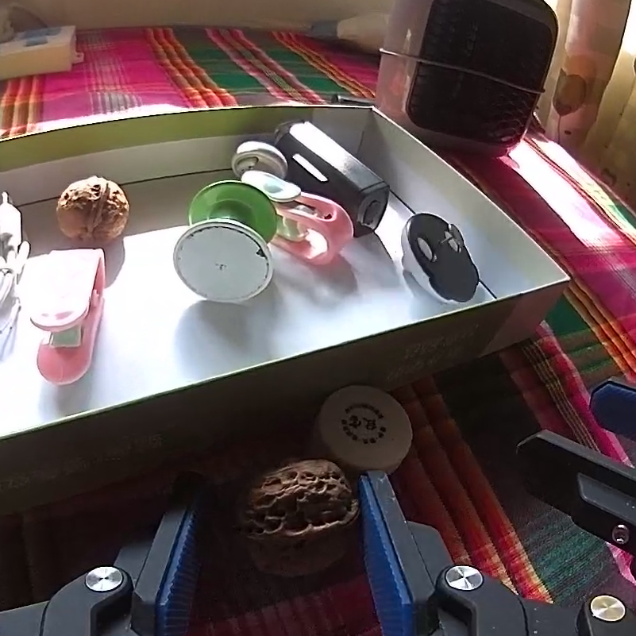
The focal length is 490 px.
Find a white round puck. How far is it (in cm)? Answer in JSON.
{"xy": [365, 428], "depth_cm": 13.1}
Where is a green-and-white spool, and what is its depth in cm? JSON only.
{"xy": [221, 253], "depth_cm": 15.7}
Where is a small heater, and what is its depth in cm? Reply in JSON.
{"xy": [472, 52], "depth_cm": 24.6}
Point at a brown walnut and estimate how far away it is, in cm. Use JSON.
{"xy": [298, 520], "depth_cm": 10.8}
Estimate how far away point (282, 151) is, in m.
0.223
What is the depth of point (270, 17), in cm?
46.3
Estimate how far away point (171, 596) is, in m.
0.078
